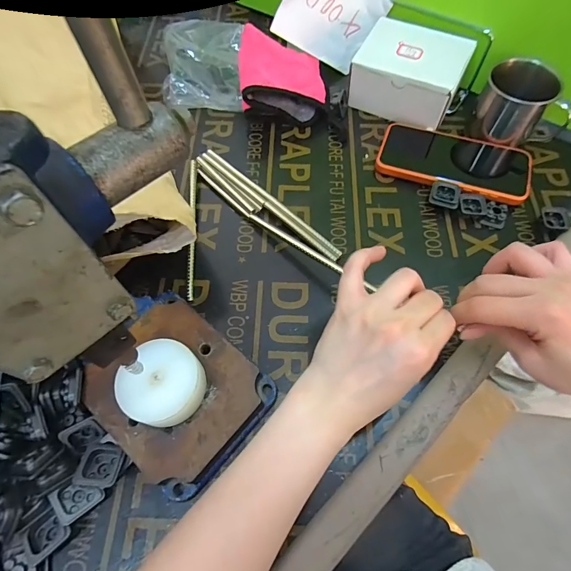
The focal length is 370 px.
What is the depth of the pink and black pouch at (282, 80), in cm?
46.3
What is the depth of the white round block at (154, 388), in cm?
27.3
